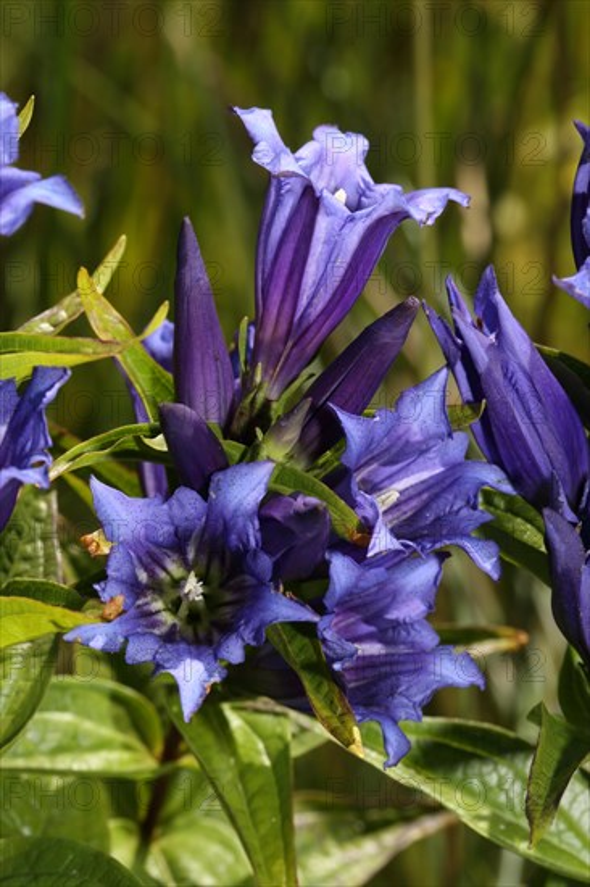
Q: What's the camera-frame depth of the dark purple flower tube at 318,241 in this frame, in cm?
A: 29.1 centimetres.
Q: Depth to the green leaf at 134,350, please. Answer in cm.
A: 29.0 centimetres.
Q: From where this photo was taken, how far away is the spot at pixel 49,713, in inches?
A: 13.0 inches.
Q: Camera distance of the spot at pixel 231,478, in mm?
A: 266 millimetres.
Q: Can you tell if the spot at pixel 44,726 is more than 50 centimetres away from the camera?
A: No.
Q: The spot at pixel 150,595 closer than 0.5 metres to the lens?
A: Yes.
